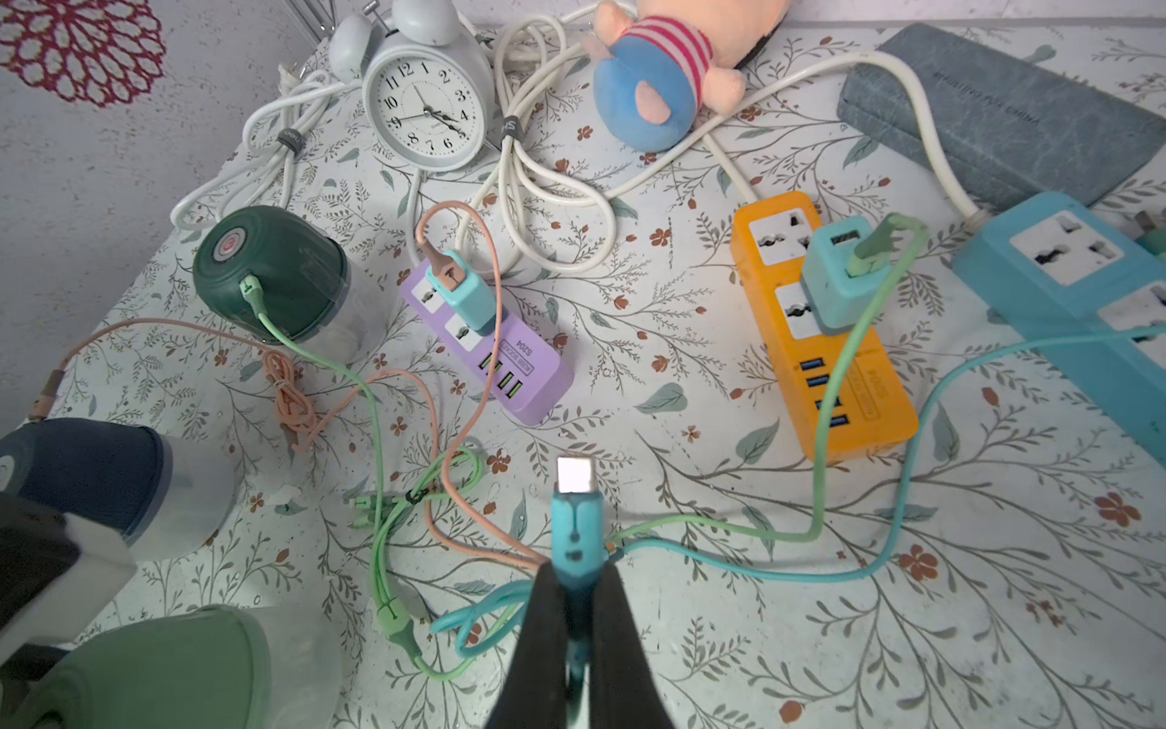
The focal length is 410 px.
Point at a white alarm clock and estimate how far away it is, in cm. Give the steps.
Location: (427, 71)
Endpoints: (363, 85), (492, 85)
Apparent span = 492 − 363 = 129 px
Physical span ≈ 10.6 cm
Distance = focal length × physical span ÷ apparent span = 410 × 10.6 ÷ 129 = 33.7 cm
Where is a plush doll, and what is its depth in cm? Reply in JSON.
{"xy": [665, 56], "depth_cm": 29.6}
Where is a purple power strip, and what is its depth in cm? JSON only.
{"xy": [532, 381], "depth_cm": 27.2}
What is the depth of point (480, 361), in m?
0.289
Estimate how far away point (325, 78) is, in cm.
55.2
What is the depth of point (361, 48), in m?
0.316
